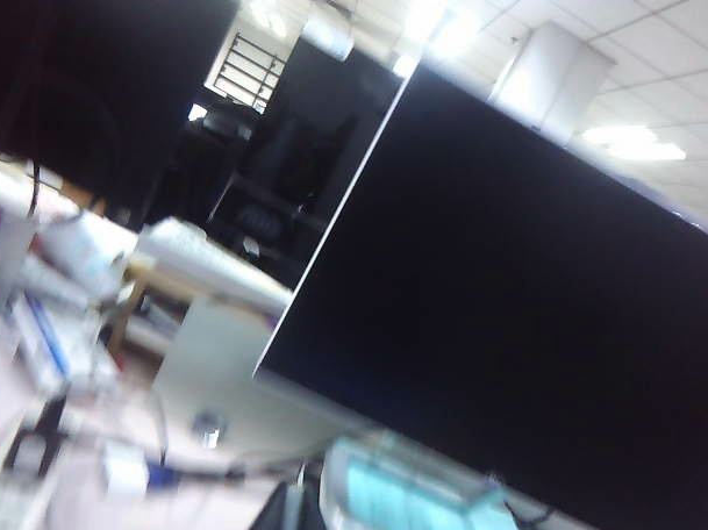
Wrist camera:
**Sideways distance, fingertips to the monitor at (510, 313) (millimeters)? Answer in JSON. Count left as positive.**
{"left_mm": -158}

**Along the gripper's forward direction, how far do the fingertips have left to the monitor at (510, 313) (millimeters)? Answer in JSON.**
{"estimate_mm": 349}

